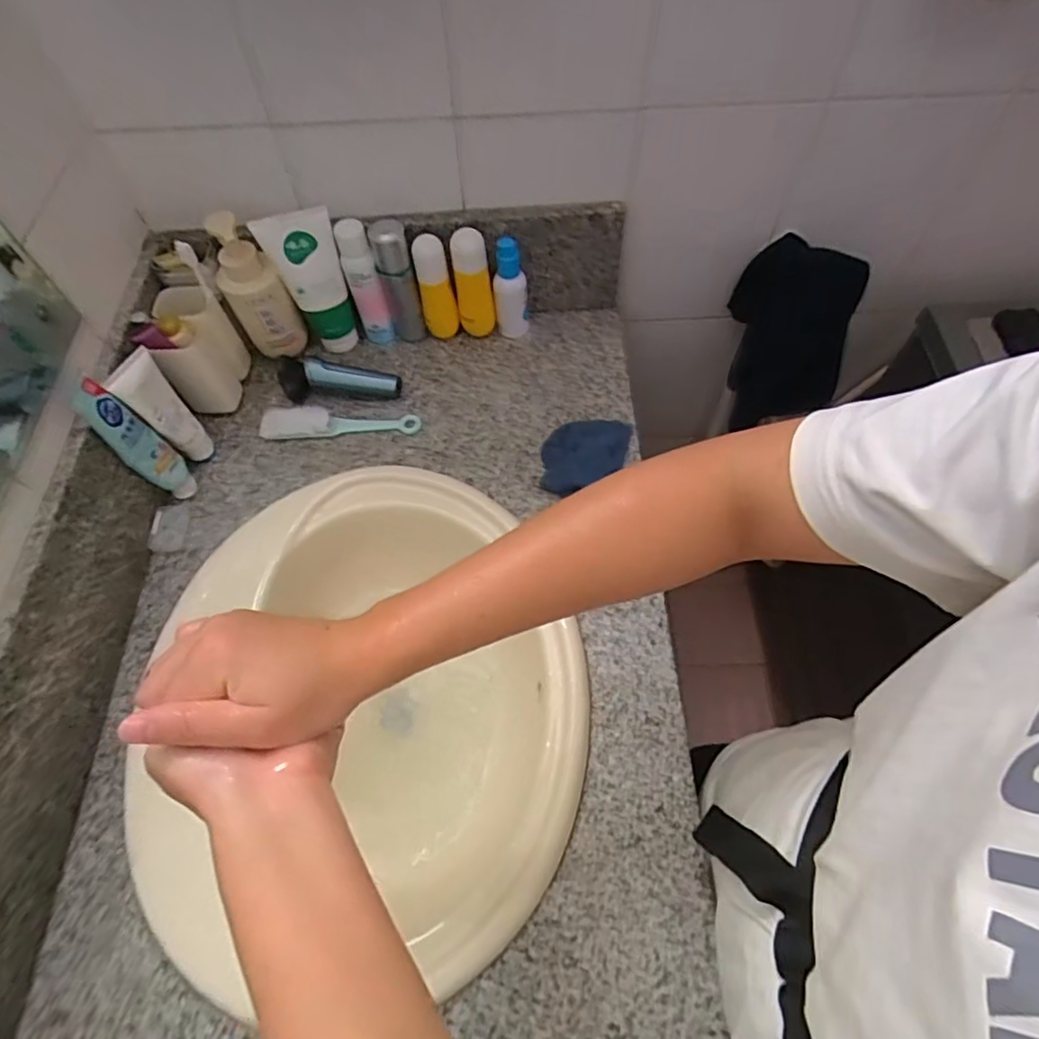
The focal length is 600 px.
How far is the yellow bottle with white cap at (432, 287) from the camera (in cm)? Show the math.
Endpoints: (424, 233), (446, 340)
Physical size ≈ 14.5 cm
Size in pixels = √((446 − 424)² + (340 − 233)²) = 109 px
Distance from the camera = focal length × physical size ÷ size in pixels = 600 × 14.5 ÷ 109 = 79.8 cm
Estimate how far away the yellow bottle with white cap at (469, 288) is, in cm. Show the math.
Endpoints: (465, 226), (480, 338)
Physical size ≈ 14.8 cm
Size in pixels = √((480 − 465)² + (338 − 226)²) = 113 px
Distance from the camera = focal length × physical size ÷ size in pixels = 600 × 14.8 ÷ 113 = 78.6 cm
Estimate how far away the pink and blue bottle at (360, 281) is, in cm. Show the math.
Endpoints: (344, 218), (382, 345)
Physical size ≈ 17.5 cm
Size in pixels = √((382 − 344)² + (345 − 218)²) = 133 px
Distance from the camera = focal length × physical size ÷ size in pixels = 600 × 17.5 ÷ 133 = 78.9 cm
